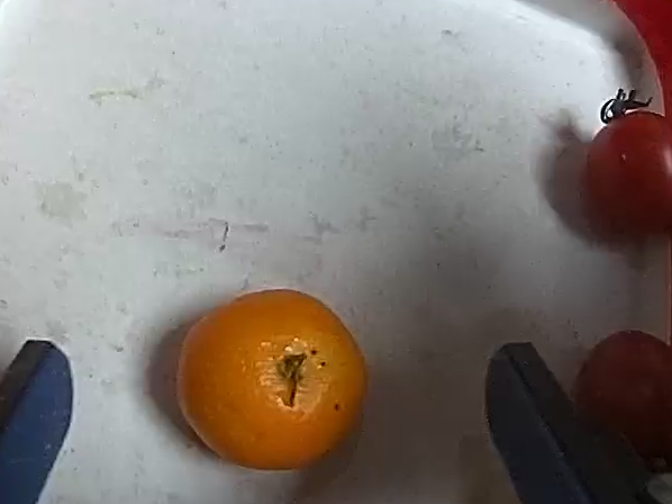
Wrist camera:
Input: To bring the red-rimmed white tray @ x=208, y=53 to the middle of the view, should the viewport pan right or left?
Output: left
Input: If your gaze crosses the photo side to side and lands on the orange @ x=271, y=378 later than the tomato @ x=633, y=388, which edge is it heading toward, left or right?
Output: left
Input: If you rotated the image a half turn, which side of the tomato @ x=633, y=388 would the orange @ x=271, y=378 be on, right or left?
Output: right
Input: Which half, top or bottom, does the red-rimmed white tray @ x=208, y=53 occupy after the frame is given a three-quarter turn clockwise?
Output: bottom
